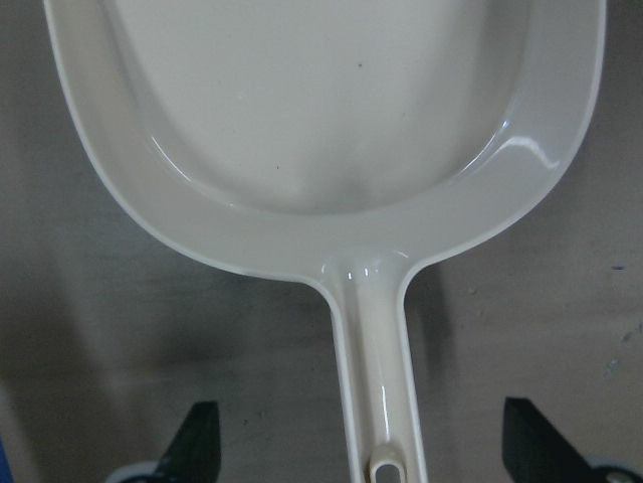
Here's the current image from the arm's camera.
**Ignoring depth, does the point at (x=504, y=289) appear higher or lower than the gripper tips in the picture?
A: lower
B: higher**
B

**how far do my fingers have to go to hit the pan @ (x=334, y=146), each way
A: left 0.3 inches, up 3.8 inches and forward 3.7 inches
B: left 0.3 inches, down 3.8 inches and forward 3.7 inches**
A

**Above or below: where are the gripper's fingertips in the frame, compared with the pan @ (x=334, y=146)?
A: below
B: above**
A

